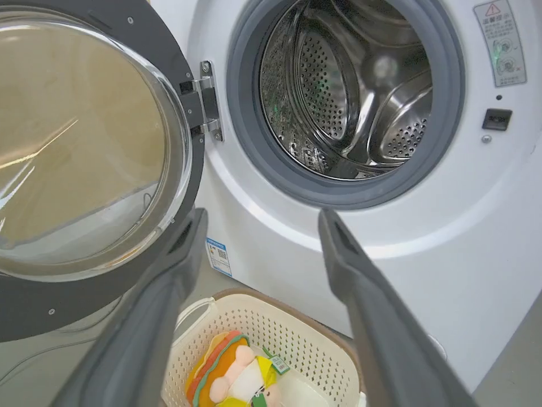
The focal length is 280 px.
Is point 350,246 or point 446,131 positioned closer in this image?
point 350,246

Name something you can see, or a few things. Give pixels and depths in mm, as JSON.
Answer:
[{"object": "machine", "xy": [462, 226], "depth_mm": 349}]

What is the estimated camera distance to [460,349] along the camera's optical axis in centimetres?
43.5

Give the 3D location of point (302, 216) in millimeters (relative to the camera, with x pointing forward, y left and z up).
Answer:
(506, -58, -23)

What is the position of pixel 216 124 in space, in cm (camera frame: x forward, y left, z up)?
(51.0, 10.0, 14.6)

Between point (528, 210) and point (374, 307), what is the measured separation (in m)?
0.34

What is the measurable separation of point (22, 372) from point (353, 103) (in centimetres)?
100.1

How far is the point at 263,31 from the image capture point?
410 millimetres

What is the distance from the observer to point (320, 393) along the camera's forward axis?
1.634 ft

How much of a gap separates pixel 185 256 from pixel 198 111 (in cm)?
44.3

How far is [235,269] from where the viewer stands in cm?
69.3

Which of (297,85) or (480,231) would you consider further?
(297,85)

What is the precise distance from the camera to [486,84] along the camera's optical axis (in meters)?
0.28

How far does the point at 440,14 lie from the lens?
0.28 meters

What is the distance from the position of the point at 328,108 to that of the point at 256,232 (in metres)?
0.42

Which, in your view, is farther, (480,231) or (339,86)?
(339,86)

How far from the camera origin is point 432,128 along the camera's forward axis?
1.071 feet

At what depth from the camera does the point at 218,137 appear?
52.6 cm
